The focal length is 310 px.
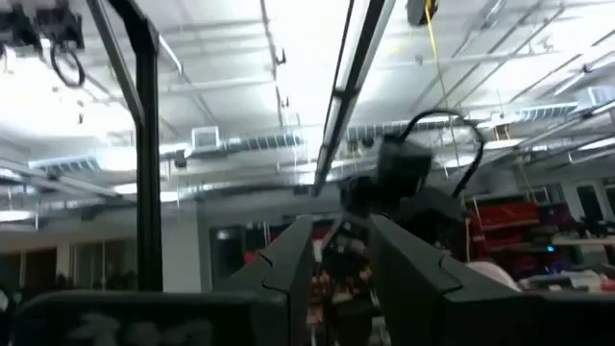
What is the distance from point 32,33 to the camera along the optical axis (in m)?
2.10

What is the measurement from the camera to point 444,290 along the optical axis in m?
0.06

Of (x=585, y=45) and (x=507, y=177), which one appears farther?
(x=507, y=177)

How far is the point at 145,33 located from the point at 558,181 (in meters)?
5.94

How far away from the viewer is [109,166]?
4043 millimetres

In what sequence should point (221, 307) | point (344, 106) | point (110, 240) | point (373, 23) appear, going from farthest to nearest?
1. point (110, 240)
2. point (344, 106)
3. point (373, 23)
4. point (221, 307)

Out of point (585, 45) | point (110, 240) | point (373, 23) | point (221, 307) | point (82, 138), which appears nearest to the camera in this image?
point (221, 307)

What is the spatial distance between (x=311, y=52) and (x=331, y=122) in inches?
31.24

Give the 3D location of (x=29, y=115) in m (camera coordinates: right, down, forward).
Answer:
(-2.993, -0.631, 3.281)

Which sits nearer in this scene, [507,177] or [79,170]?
[79,170]

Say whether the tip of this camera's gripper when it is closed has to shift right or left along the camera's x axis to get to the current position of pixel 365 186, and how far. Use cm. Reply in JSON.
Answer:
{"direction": "right", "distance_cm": 6.6}

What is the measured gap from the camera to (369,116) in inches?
172.04

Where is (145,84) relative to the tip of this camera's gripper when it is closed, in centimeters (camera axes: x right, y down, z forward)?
(-36.4, -21.4, 55.6)

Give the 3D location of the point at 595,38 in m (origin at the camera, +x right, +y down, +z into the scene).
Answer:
(3.065, -1.455, 3.293)

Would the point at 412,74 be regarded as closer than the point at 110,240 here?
Yes

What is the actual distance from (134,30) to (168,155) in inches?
145.40

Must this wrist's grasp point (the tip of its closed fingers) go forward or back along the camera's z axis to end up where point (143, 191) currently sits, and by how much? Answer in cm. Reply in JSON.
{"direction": "forward", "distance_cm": 50.5}

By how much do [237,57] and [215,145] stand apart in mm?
1418

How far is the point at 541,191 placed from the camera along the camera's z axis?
15.667 feet

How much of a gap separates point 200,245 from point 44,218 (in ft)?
7.71

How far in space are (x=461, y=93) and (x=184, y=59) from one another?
3429mm

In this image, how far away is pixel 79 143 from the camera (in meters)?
3.93

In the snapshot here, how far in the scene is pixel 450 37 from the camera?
3.03 m

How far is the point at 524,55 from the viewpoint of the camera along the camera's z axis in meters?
3.32

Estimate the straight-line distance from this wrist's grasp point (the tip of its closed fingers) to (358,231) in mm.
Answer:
219

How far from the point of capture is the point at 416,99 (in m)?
4.05

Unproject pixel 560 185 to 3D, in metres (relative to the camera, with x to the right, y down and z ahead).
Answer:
(3.902, 0.173, 4.755)
